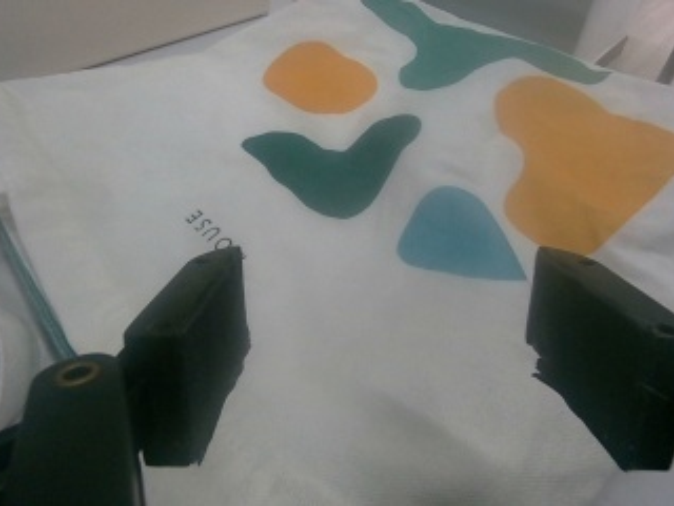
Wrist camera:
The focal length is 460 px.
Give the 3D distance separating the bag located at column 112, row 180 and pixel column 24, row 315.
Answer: Best guess: 97mm.
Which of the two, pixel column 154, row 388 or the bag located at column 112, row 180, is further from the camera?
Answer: The bag located at column 112, row 180 is further.
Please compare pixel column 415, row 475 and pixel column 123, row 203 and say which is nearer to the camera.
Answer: Pixel column 415, row 475 sits closer.
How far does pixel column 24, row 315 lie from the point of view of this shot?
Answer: Its depth is about 211mm.
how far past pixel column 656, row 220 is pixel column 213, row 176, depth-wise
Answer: Pixel column 213, row 176 is 59mm farther back.
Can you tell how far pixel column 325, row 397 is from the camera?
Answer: Looks like 173mm.
